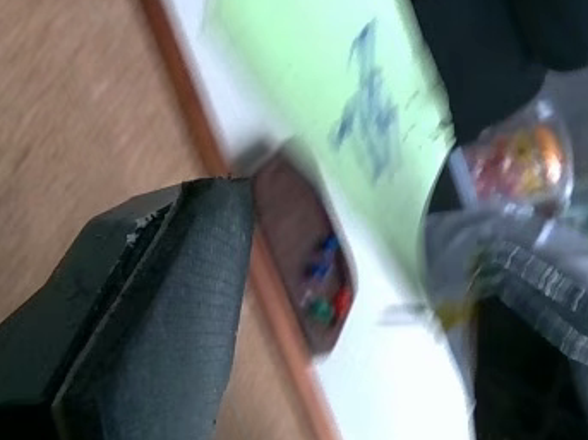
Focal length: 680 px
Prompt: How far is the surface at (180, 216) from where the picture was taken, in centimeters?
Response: 8.1 cm

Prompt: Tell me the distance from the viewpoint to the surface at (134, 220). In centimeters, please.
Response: 7.8 cm

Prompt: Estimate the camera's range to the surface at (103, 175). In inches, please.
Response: 7.8 in

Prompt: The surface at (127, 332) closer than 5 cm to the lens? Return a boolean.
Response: false

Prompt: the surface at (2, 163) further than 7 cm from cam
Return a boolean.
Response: true

